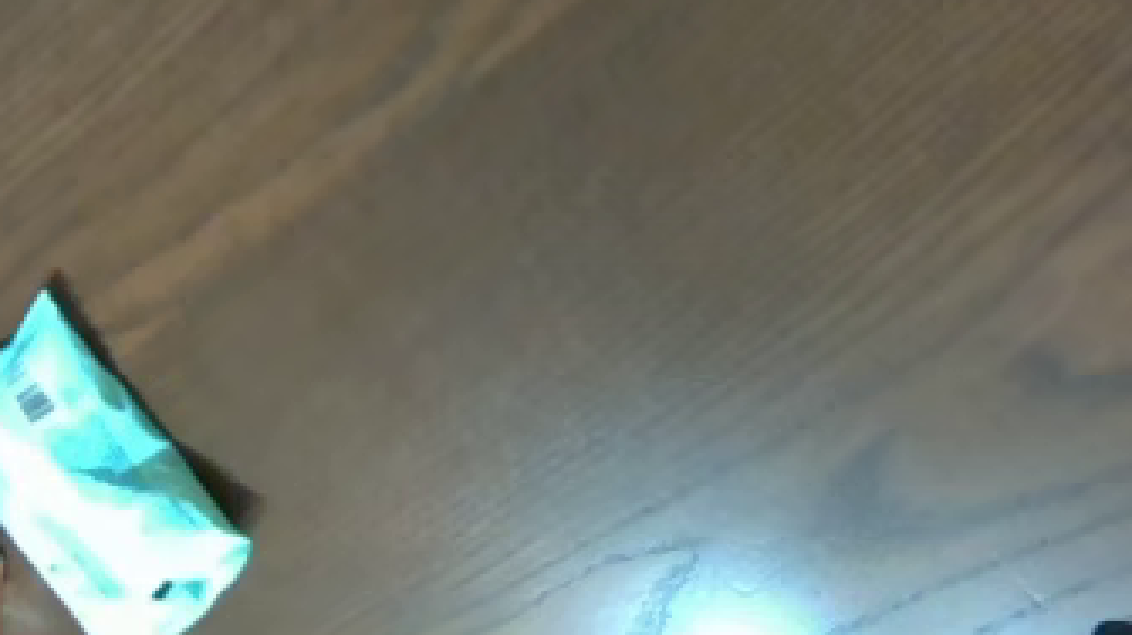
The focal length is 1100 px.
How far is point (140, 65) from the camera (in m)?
0.409
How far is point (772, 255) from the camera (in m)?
0.368
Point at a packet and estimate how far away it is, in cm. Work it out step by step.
Location: (86, 484)
Opposite edges: (19, 543), (162, 429)
Apparent size = sqrt((162 - 19)^2 + (543 - 429)^2) = 183 px
Physical size: about 7.2 cm
Depth = focal length * physical size / apparent size = 1100 * 7.2 / 183 = 43.3 cm
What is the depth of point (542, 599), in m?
0.402
